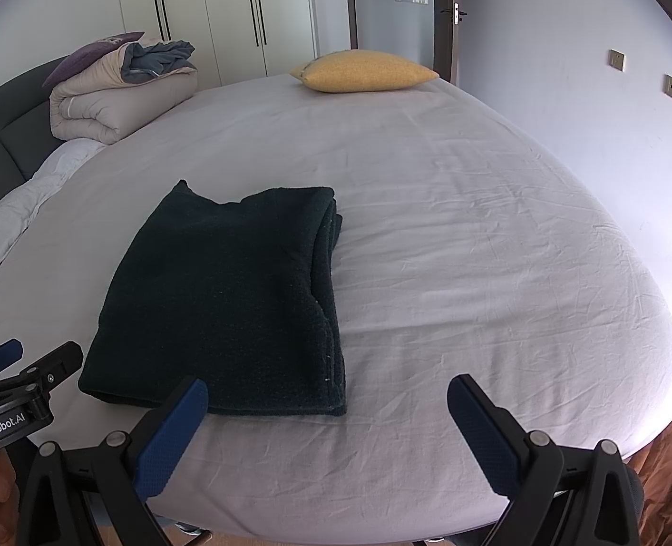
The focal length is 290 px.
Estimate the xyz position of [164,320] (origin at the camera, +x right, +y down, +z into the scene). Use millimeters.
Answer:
(-126, 34, 186)

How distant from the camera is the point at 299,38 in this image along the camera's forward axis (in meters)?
1.672

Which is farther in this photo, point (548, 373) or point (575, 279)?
point (575, 279)

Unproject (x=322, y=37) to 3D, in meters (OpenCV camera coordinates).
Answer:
(-0.101, -2.139, 2.007)

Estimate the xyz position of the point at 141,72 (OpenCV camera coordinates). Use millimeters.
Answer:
(-818, -880, 814)

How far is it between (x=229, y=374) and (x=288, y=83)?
1258mm

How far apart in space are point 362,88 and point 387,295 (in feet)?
2.589

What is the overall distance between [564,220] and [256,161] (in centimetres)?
49.6

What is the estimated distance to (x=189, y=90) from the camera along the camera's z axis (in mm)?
1179

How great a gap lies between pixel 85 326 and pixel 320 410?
0.285 metres

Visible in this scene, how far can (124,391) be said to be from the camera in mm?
149

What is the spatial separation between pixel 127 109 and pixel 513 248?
1.383 meters

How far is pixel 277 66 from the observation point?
1823 millimetres

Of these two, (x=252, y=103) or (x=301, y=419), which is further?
(x=252, y=103)

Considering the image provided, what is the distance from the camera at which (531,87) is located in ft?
3.962

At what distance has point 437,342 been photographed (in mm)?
207

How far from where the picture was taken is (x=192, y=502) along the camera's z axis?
4.98 inches

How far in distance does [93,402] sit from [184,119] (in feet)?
3.315

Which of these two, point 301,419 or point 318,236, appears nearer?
point 301,419

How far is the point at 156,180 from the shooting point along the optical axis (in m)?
0.477

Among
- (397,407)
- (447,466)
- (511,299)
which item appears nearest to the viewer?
(447,466)

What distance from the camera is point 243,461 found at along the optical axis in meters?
0.151

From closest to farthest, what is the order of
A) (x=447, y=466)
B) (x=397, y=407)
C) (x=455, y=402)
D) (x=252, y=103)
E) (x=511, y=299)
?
1. (x=455, y=402)
2. (x=447, y=466)
3. (x=397, y=407)
4. (x=511, y=299)
5. (x=252, y=103)
